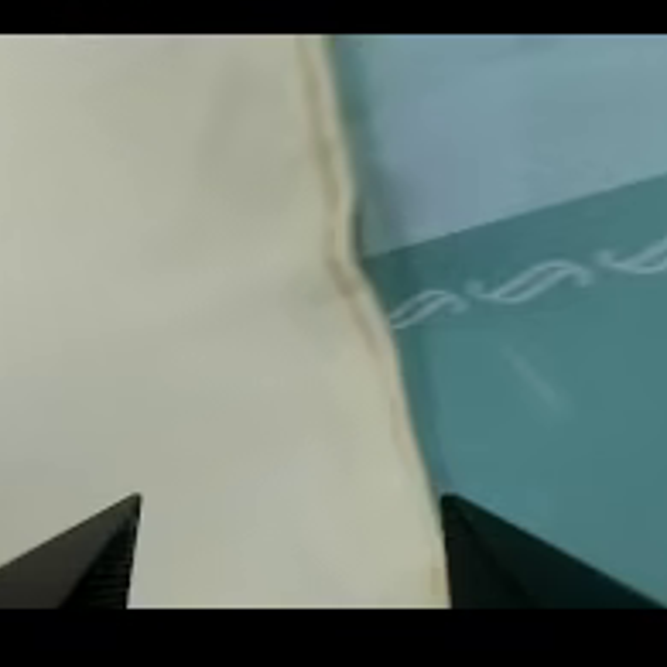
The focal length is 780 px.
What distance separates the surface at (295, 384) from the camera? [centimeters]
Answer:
27.6
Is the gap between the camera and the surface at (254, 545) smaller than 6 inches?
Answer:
No.
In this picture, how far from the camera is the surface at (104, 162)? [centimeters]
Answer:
30.0
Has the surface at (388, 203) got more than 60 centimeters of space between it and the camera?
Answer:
No.
